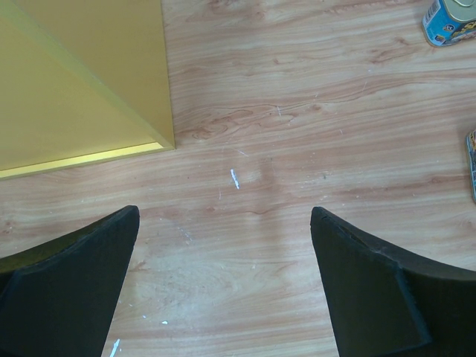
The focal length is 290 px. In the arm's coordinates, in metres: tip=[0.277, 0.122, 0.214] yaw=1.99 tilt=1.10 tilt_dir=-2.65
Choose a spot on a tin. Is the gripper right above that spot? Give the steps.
Tin: at (450, 18)
Going straight down, the gripper lands at: (252, 231)
Error right in the picture ≈ 0.227 m
Error up in the picture ≈ 0.231 m
Picture right, in the arm's axes = (cos(yaw), sin(yaw)) = (cos(1.99), sin(1.99)) = (-0.407, 0.913)
Picture up, in the arm's axes = (-sin(yaw), cos(yaw)) = (-0.913, -0.407)
Move = error right × picture right + error up × picture up = 0.227 × (-0.407, 0.913) + 0.231 × (-0.913, -0.407) = (-0.303, 0.113) m
Target = tip + move = (0.277, 0.122) + (-0.303, 0.113) = (-0.026, 0.235) m
Length of the move = √((-0.303)² + 0.113²) = 0.323 m
Lined up (within 0.02 m)? 0.323 ≥ 0.02, so no
